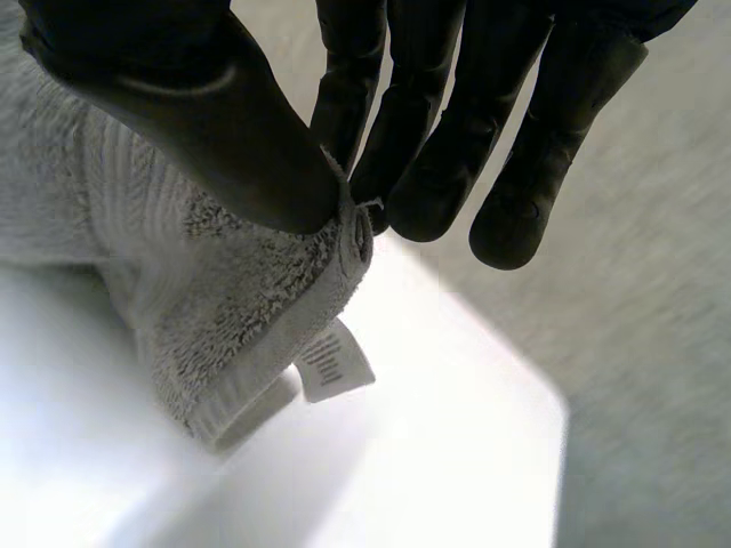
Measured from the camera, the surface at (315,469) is thirty-eight centimetres away.
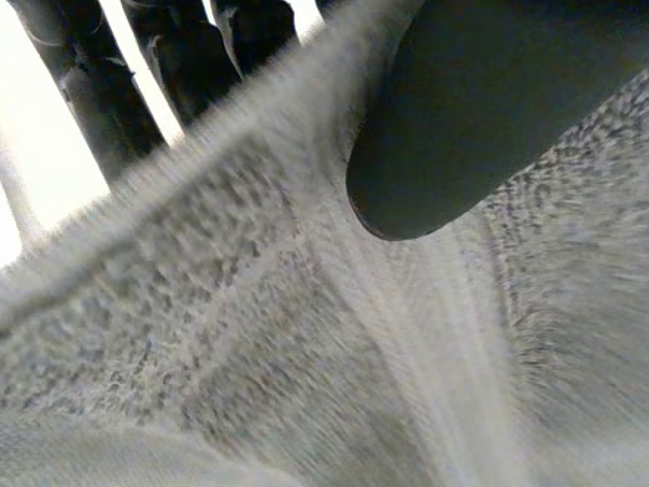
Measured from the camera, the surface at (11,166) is sixty-two centimetres away.
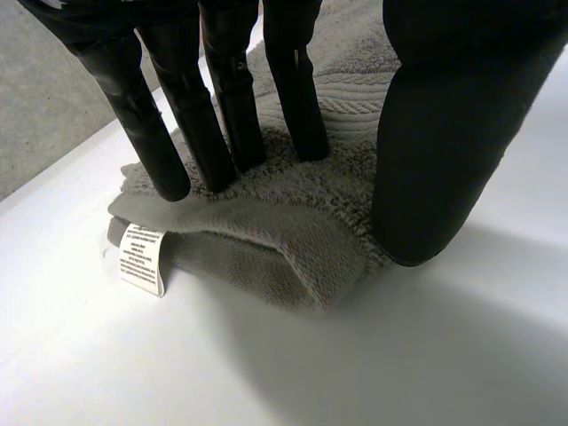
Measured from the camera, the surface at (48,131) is sixty-one centimetres away.
